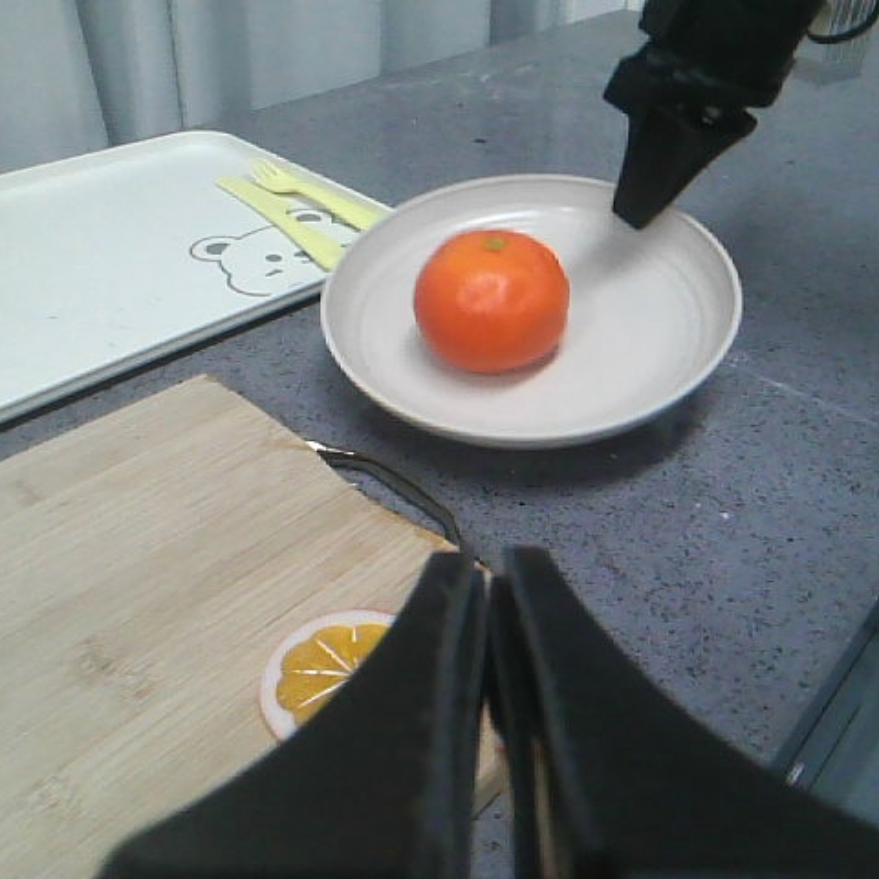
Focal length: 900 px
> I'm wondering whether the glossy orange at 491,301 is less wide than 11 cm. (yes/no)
yes
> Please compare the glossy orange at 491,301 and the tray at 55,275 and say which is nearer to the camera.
the glossy orange
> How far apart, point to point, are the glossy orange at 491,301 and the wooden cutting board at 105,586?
18.8 cm
